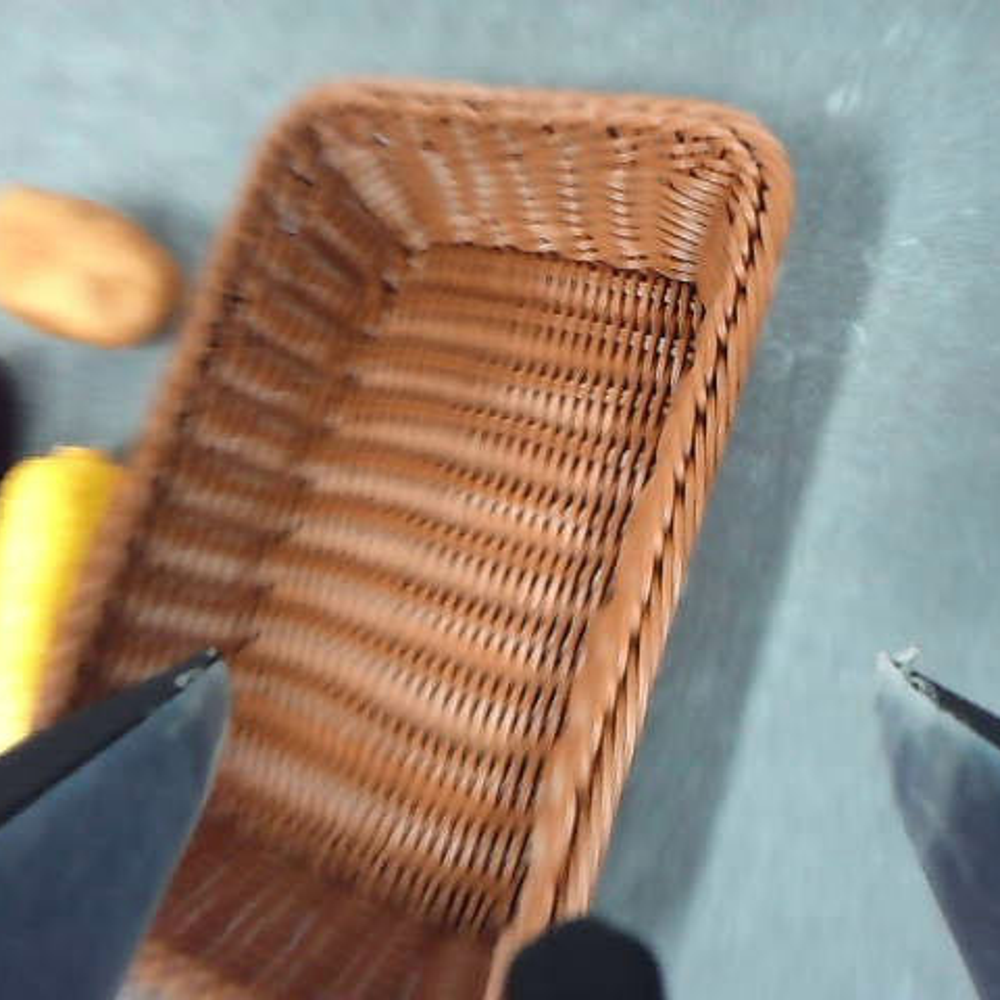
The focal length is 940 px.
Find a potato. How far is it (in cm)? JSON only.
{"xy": [63, 261], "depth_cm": 34.8}
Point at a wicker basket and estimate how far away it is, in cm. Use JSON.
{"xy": [415, 490], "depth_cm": 33.1}
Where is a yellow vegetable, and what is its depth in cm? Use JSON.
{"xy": [48, 509], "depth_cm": 33.7}
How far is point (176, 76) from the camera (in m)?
0.43
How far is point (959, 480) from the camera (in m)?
0.29
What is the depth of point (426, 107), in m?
0.30
